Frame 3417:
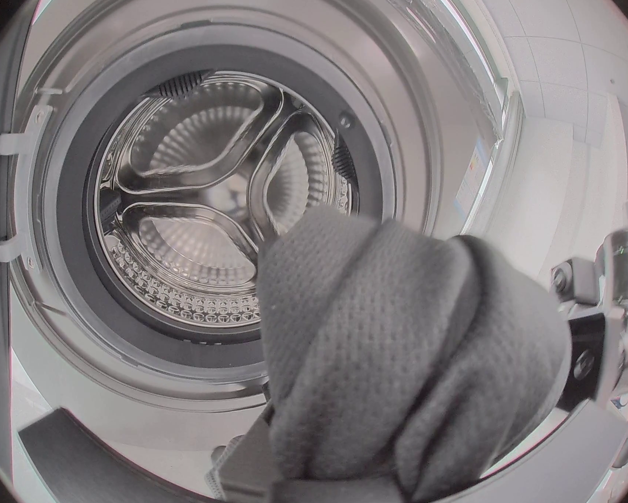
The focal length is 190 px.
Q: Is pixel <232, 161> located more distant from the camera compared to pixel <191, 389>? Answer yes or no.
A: yes
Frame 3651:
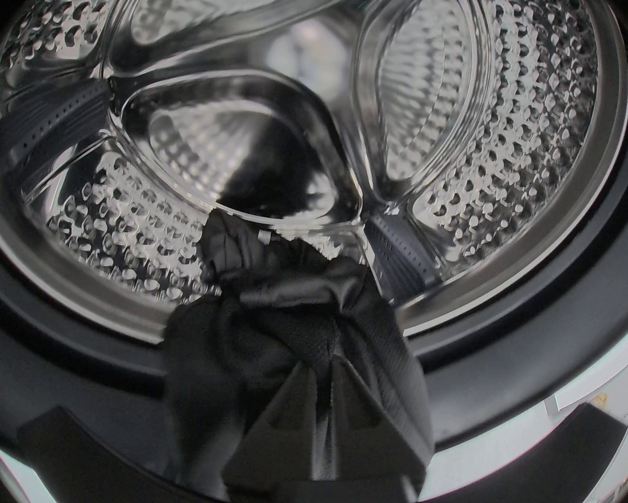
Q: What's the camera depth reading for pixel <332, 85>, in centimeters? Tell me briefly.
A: Roughly 15.9 centimeters from the viewpoint.
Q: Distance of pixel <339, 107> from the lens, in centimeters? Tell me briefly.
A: It's roughly 18.2 centimeters from the lens.
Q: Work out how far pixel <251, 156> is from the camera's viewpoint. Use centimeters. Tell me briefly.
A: Looks like 23.9 centimeters.
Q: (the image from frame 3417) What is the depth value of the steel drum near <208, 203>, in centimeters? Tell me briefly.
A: 35.9 centimeters.
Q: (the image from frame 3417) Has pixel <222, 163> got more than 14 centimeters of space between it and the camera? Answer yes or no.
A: yes
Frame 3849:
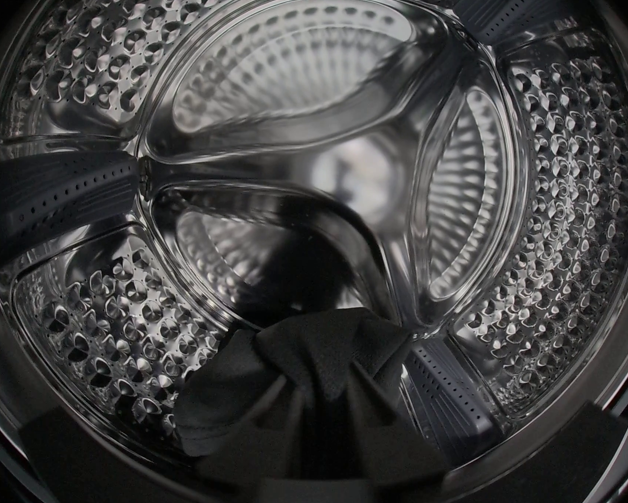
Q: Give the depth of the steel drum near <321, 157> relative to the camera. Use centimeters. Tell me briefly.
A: Estimated at 15.9 centimeters.
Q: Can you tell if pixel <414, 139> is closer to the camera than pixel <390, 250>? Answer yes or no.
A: yes
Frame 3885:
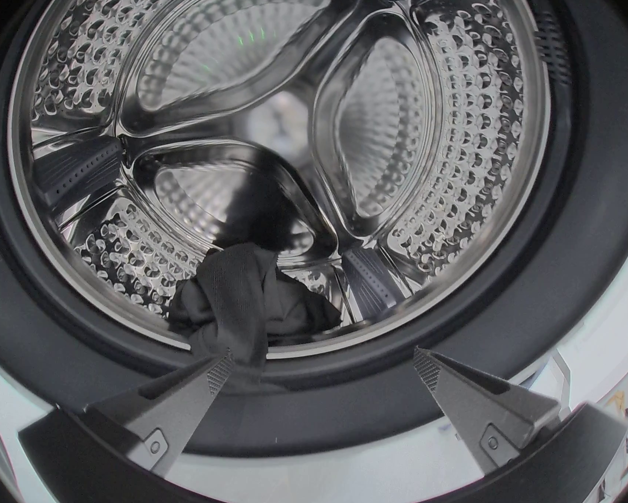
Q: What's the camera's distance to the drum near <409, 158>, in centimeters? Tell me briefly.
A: I'd say 29.7 centimeters.
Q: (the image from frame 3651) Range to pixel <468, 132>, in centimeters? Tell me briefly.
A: About 21.1 centimeters from the camera.
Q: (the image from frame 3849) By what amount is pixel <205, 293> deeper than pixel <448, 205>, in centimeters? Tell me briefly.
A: Pixel <205, 293> is farther by 4.7 centimeters.
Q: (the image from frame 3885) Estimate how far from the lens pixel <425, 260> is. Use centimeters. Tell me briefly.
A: That's 25.8 centimeters.
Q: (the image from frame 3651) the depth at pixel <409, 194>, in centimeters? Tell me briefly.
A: Pixel <409, 194> sits about 30.1 centimeters away.
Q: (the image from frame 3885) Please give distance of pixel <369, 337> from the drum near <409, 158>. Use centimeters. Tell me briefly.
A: 30.9 centimeters
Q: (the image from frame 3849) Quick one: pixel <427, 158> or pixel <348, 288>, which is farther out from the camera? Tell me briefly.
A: I'd go with pixel <348, 288>.
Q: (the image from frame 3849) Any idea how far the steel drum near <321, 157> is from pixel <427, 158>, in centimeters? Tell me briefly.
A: Just about 10.4 centimeters.
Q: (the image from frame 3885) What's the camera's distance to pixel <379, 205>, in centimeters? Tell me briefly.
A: Pixel <379, 205> sits about 33.9 centimeters away.
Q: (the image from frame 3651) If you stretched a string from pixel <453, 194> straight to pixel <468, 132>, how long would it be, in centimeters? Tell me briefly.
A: The distance is about 10.5 centimeters.
